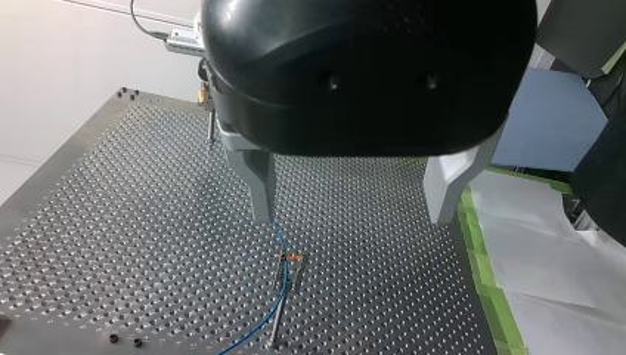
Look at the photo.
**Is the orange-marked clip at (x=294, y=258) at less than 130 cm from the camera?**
yes

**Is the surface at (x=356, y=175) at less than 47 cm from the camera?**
no

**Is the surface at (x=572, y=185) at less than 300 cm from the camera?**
yes

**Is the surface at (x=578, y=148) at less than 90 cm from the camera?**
no

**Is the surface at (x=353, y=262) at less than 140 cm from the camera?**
yes

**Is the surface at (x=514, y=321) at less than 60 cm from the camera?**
no

